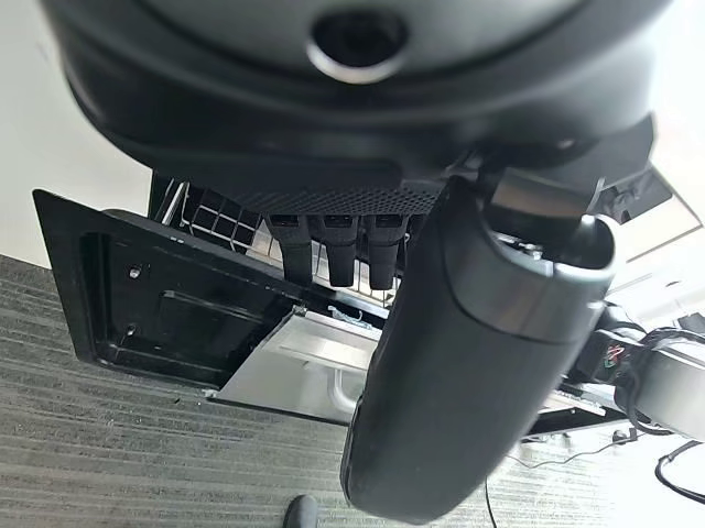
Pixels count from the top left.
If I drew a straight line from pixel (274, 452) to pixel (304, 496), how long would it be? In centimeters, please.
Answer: Roughly 11 cm in a straight line.
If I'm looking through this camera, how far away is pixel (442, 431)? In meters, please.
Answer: It's 0.07 m away.
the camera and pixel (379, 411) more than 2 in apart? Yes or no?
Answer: Yes
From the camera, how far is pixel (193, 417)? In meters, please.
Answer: Roughly 0.66 m.
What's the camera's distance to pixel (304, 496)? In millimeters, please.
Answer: I'd estimate 700 mm.
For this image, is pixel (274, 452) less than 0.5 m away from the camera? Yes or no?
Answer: No
